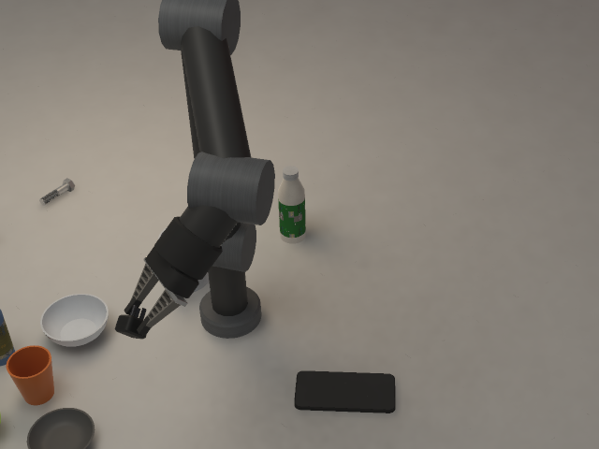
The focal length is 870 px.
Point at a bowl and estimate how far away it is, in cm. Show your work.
Position in the image: (75, 319)
Edge pixels: (40, 320), (107, 320)
Size in pixels = 107 - 40 = 67 px
Physical size ~ 11.2 cm
Distance from the camera = focal length * physical size / size in pixels = 870 * 11.2 / 67 = 145.4 cm
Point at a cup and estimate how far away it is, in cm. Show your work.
Position in the image: (30, 366)
Edge pixels: (27, 346), (33, 404)
Size in pixels = sqrt((33 - 27)**2 + (404 - 346)**2) = 58 px
Physical size ~ 9.2 cm
Distance from the camera = focal length * physical size / size in pixels = 870 * 9.2 / 58 = 138.0 cm
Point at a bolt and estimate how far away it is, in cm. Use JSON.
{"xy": [58, 191], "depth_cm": 182.7}
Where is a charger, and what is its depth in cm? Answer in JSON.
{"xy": [131, 323], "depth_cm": 110.0}
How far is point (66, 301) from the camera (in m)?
1.548
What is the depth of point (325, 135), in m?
1.999
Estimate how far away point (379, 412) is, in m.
1.375
